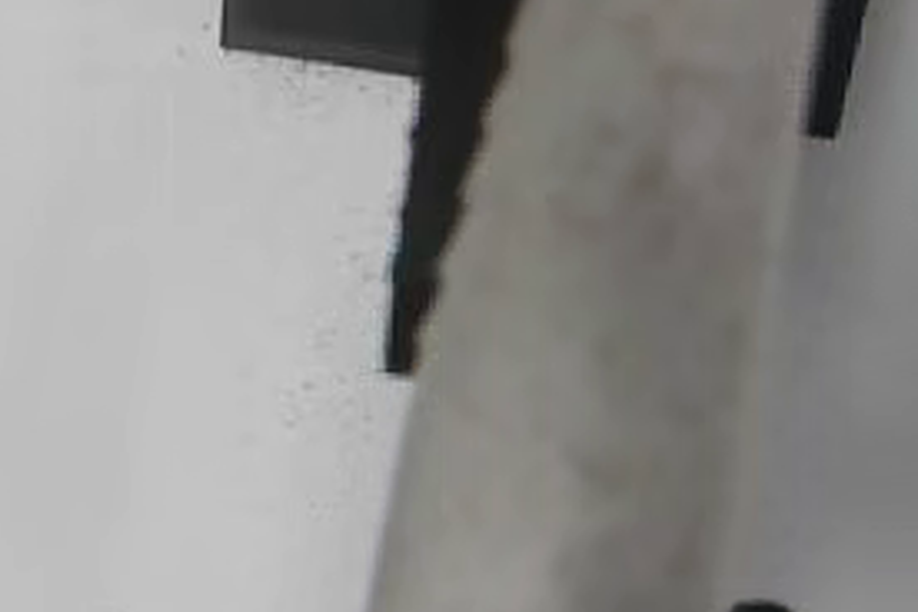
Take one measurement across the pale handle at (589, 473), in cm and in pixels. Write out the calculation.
True size ~ 1.6 cm
Endpoints: (405, 437), (725, 501)
Apparent size = sqrt((725 - 405)**2 + (501 - 437)**2) = 326 px
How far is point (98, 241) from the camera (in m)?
0.22
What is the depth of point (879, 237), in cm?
21.2
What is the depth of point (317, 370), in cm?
22.2
